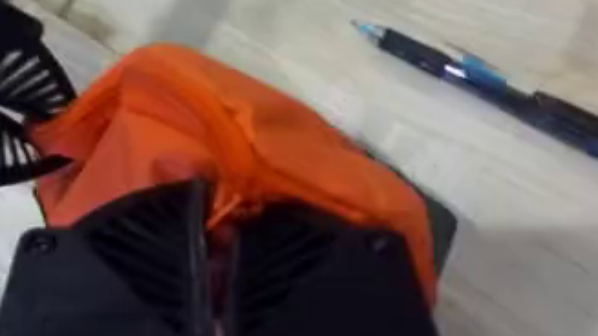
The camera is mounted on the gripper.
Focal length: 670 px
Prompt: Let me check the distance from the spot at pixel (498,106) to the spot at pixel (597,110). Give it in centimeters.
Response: About 4.1 cm.

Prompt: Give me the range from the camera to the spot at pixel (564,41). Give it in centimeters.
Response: About 32.6 cm.

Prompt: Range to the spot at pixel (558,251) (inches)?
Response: Looks like 12.5 in.

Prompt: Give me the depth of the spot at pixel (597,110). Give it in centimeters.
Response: Maybe 32.0 cm.

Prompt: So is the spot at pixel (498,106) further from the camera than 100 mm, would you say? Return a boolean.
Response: True

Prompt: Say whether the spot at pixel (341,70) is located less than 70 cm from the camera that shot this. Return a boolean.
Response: True

